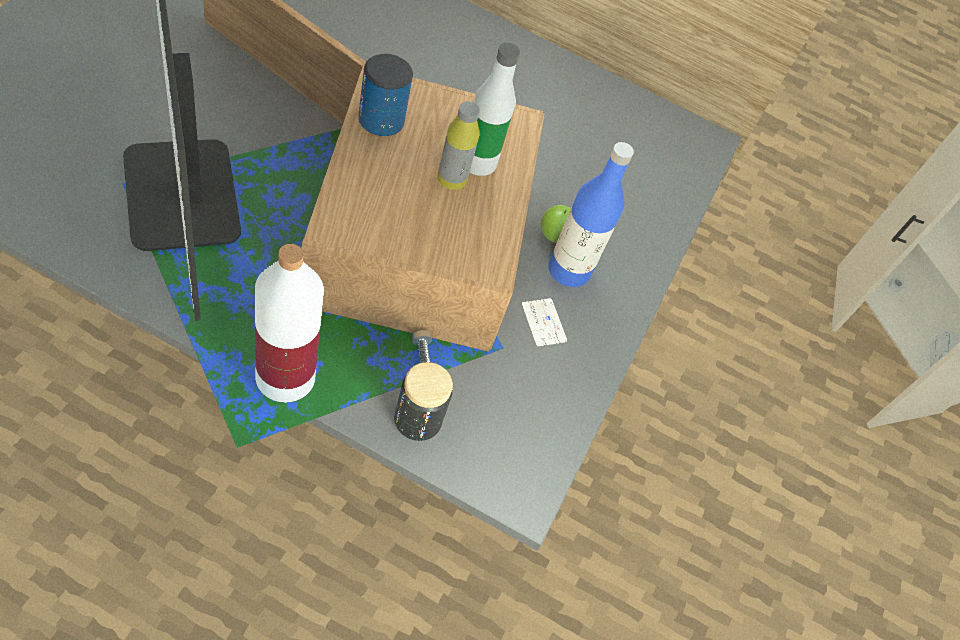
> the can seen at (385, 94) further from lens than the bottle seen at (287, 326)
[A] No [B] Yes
[B] Yes
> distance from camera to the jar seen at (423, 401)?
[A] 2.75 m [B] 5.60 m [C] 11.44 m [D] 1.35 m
[D] 1.35 m
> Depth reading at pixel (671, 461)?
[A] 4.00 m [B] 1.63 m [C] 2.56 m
[C] 2.56 m
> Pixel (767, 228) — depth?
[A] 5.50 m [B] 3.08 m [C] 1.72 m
[B] 3.08 m
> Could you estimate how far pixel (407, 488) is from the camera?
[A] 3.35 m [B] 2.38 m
[B] 2.38 m
